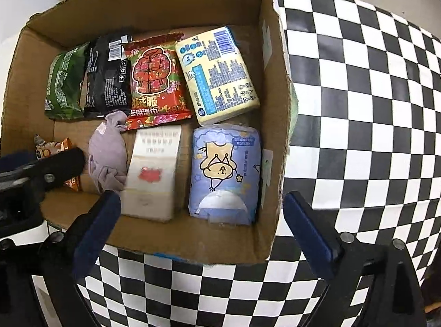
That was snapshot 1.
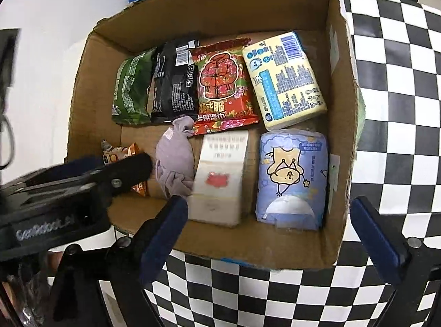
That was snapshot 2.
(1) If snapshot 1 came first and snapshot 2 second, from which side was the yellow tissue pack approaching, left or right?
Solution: left
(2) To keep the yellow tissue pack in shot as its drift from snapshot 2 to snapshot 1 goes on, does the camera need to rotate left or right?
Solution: left
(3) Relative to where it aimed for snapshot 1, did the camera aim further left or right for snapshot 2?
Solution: left
